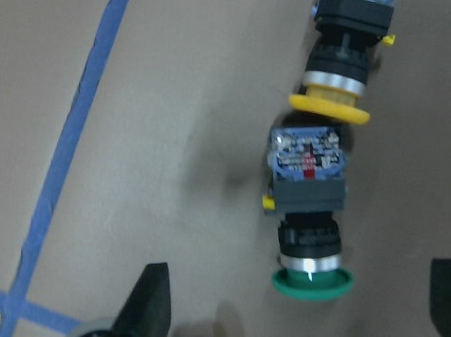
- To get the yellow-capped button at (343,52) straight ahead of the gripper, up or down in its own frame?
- Up
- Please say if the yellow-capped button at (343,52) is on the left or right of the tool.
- Right
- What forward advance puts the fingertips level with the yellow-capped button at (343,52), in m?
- 0.038m
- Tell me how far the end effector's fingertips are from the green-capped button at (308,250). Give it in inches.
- 1.3in
